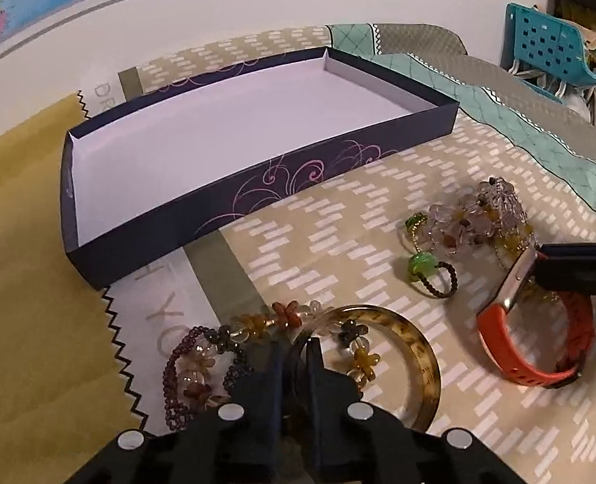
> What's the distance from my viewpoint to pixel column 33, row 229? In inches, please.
Estimated at 7.5 in.
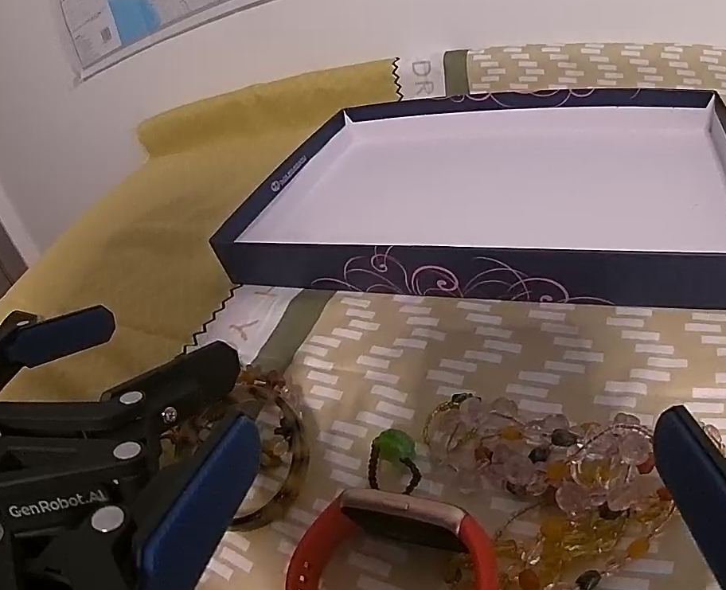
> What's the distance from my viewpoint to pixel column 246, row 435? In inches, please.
Estimated at 4.2 in.
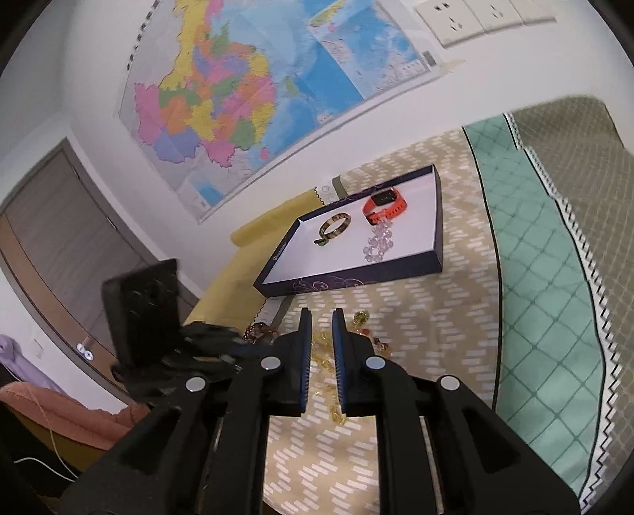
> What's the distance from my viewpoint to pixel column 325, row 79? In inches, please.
Estimated at 14.5 in.
